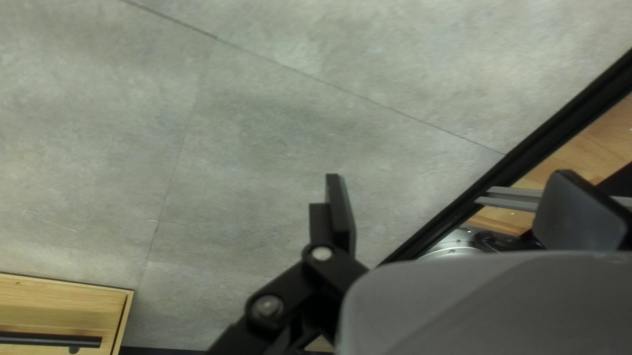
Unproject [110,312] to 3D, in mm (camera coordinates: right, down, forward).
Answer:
(-265, 173, 462)

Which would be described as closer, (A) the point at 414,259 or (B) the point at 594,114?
(B) the point at 594,114

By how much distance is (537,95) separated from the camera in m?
0.31

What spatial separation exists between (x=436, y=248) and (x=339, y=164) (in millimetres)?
220

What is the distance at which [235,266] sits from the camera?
47.5cm

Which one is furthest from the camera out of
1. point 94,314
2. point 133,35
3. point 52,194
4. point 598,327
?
point 94,314

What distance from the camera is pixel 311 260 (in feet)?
0.35

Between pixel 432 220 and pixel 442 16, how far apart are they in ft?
0.82

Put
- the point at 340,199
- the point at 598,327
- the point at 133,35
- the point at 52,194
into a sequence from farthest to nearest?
the point at 52,194 → the point at 133,35 → the point at 340,199 → the point at 598,327

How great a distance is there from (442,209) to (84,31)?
38.2 cm

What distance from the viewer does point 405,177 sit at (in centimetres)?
37.4

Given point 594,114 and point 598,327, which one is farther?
point 594,114

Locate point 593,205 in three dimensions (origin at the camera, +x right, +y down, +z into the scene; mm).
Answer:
(96, 9, 122)

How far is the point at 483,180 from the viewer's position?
0.38 m

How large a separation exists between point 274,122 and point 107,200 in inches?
7.73

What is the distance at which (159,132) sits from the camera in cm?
30.3

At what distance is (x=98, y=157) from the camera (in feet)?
1.05

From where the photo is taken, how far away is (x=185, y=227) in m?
0.40

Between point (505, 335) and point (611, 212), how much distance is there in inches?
3.21

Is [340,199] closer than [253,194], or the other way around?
[340,199]

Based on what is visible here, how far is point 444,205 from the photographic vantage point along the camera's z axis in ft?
1.37

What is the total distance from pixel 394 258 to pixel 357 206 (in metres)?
0.14

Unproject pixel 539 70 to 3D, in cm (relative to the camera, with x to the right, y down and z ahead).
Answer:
(18.5, -9.0, 29.0)
